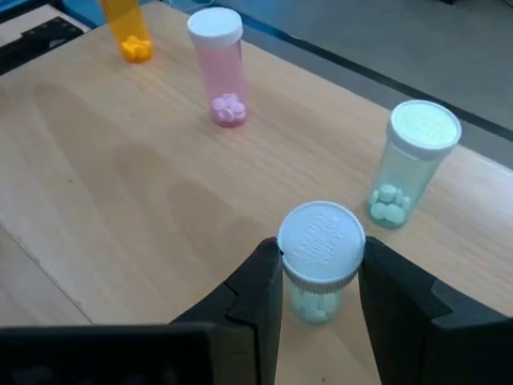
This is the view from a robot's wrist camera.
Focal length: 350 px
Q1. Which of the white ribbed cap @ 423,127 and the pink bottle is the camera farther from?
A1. pink bottle

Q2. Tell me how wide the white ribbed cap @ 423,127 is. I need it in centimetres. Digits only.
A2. 2.6

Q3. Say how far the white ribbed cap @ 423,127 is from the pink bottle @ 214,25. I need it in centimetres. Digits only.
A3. 11.1

